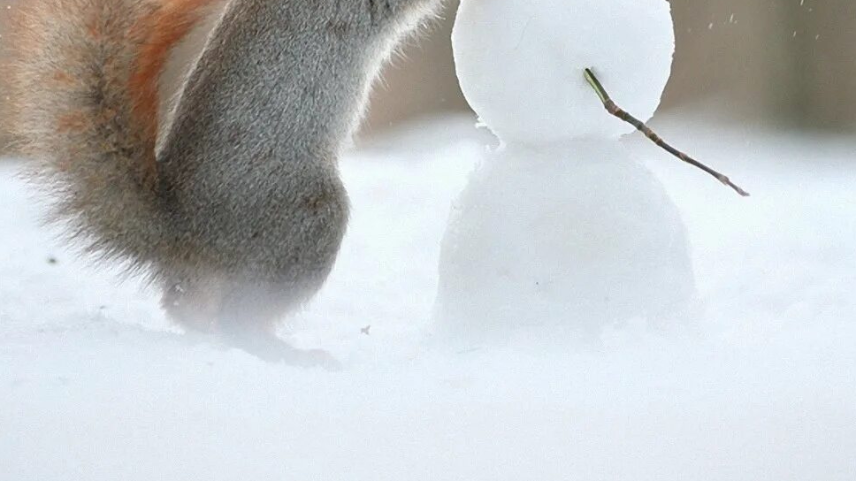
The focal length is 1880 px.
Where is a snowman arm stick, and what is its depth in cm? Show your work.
Location: (653, 133)
Endpoints: (581, 74), (744, 197)
Size in the image = sqrt((744 - 581)**2 + (197 - 74)**2) = 204 px
Real size ~ 7.1 cm
Depth = focal length * real size / size in the image = 1880 * 7.1 / 204 = 65.4 cm
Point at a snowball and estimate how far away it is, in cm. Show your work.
Location: (561, 242)
Endpoints: (442, 263), (686, 229)
Size in the image = sqrt((686 - 442)**2 + (263 - 229)**2) = 246 px
Real size ~ 8.4 cm
Depth = focal length * real size / size in the image = 1880 * 8.4 / 246 = 64.2 cm
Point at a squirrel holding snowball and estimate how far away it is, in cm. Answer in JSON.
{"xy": [269, 35], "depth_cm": 67.6}
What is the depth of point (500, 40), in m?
0.663
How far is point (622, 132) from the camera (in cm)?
68.6
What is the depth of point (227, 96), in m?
0.668
